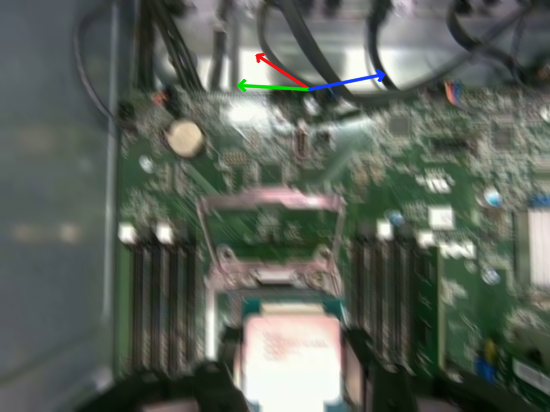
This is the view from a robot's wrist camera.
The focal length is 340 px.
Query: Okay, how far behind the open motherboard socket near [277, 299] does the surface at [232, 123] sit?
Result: 46 millimeters.
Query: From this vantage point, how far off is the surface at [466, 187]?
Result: 193 millimeters.
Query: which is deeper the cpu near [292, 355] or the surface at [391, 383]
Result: The cpu near [292, 355].
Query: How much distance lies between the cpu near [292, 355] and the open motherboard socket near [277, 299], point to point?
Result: 25 millimeters.
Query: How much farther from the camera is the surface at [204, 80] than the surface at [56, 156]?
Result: 68 millimeters.
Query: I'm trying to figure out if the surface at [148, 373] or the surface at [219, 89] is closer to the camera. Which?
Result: The surface at [148, 373].
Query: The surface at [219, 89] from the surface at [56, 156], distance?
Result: 95 millimeters.
